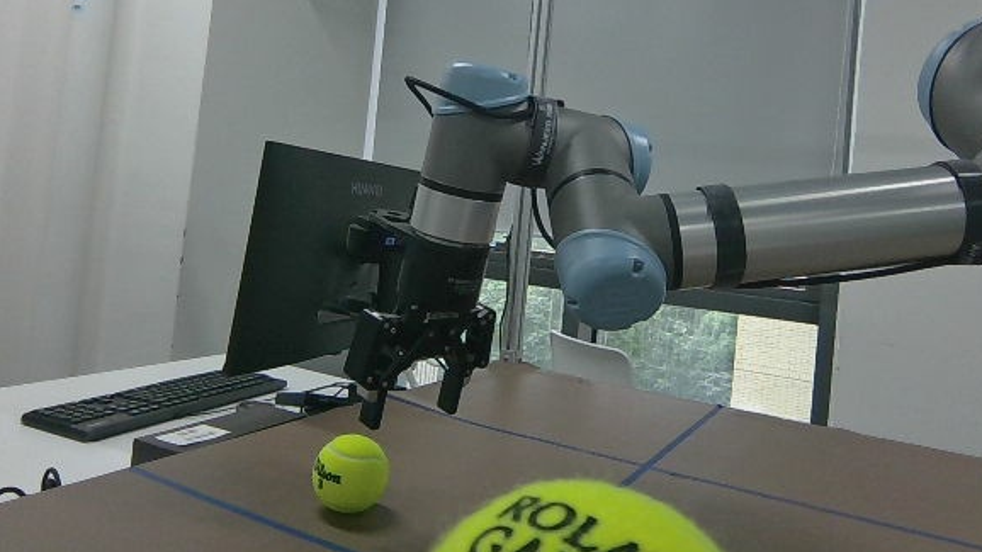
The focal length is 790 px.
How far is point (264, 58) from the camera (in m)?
2.602
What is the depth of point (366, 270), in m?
1.337
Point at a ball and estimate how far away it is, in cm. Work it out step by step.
Pixel: (352, 462)
Opposite edges: (313, 473), (388, 473)
Size in pixels = 388 - 313 = 75 px
Real size: about 6.7 cm
Depth = focal length * real size / size in pixels = 790 * 6.7 / 75 = 70.6 cm
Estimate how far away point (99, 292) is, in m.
2.471
